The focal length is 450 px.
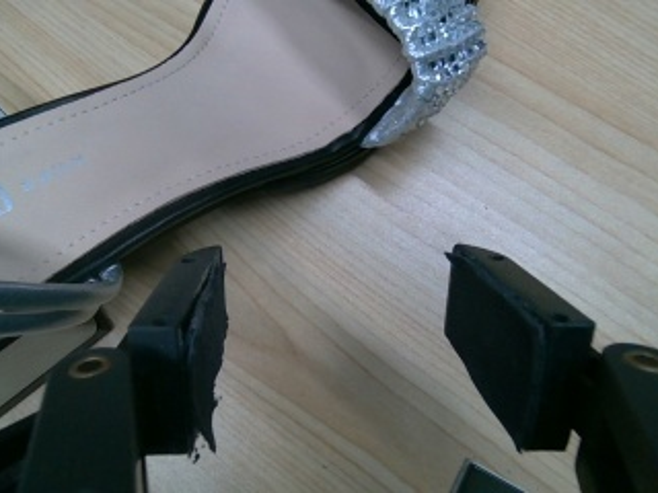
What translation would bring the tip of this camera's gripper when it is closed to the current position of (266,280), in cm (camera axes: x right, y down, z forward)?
(-2.2, 0.5, 3.2)

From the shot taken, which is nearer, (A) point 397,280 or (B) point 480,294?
(B) point 480,294

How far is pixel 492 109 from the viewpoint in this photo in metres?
0.164

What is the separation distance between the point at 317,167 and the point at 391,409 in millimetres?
78

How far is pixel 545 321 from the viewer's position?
0.070m

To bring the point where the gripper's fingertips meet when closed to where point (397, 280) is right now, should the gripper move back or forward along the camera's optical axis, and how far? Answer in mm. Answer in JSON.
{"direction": "forward", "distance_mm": 34}

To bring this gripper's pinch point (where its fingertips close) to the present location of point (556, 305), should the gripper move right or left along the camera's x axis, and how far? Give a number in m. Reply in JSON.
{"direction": "right", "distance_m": 0.036}

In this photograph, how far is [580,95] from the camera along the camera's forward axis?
6.55 inches

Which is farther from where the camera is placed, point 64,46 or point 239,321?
point 64,46

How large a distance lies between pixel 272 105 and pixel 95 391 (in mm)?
105

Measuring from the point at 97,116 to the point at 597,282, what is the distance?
15.9 centimetres

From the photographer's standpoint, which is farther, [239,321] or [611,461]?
[239,321]

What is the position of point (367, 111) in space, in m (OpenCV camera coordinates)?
(0.012, -0.043, 0.144)

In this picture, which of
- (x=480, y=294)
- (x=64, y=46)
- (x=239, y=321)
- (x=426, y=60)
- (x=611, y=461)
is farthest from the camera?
(x=64, y=46)

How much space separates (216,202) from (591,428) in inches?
3.75

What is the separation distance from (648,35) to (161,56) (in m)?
0.182

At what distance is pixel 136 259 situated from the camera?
144mm

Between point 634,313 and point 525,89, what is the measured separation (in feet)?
0.277

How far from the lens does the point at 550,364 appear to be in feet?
0.233

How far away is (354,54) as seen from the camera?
149 millimetres

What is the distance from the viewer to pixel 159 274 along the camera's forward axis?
5.64 inches

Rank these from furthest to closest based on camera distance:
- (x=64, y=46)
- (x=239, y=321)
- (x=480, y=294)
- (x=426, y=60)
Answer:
(x=64, y=46) > (x=239, y=321) > (x=426, y=60) > (x=480, y=294)

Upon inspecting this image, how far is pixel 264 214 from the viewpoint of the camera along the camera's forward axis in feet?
0.493

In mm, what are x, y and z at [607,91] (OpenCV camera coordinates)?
(100, -56, 167)

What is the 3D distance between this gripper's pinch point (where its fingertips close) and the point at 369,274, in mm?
36

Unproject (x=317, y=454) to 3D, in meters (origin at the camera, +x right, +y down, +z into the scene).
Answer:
(-0.004, 0.062, 0.132)

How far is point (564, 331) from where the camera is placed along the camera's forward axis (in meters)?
0.070
